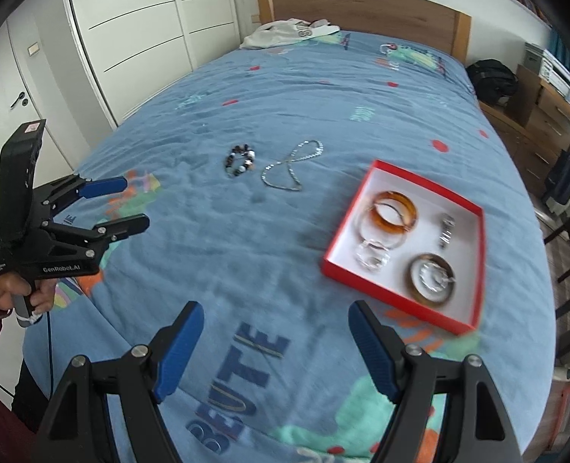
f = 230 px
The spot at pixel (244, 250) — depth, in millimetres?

About 304 mm.

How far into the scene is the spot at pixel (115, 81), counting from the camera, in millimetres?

About 796 mm.

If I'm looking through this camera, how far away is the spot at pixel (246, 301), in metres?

About 0.265 m.

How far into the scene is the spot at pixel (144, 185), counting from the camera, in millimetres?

About 410 mm.

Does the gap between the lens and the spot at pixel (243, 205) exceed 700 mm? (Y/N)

N.

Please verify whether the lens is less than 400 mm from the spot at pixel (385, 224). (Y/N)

Y.

